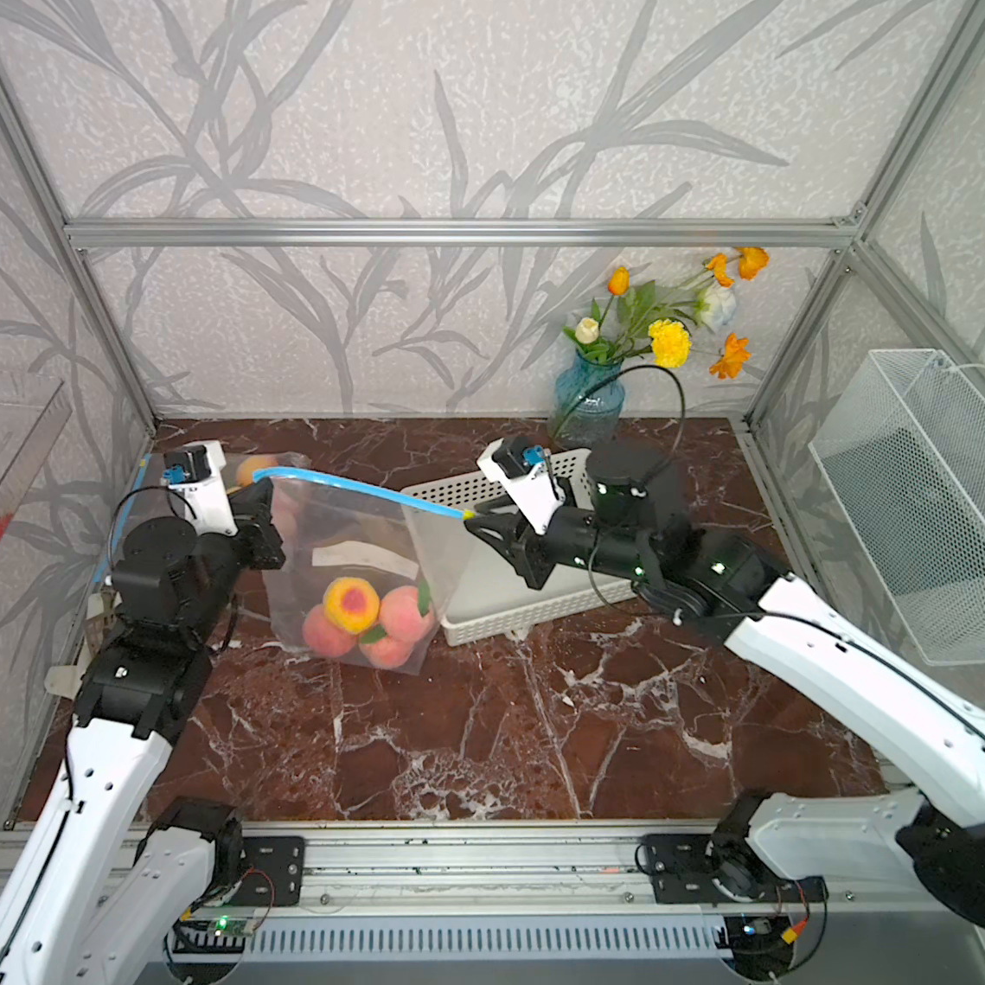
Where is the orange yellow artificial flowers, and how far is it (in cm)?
(657, 324), 94.6 cm
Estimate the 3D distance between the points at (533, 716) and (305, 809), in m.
0.320
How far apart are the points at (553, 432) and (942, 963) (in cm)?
84.5
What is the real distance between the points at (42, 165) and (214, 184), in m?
0.228
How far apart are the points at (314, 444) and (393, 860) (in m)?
0.697
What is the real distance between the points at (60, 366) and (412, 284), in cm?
57.2
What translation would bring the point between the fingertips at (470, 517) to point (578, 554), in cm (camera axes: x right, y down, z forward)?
9.1, 2.7, -10.4
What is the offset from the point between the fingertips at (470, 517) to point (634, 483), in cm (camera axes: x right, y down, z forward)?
11.5, -3.9, -18.4
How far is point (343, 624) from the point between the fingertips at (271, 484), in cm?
22.8
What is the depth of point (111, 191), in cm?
93.1
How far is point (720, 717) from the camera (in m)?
0.876
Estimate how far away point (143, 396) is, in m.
1.201
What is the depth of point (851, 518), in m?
0.838
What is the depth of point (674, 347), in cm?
94.4
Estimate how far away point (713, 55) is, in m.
0.810
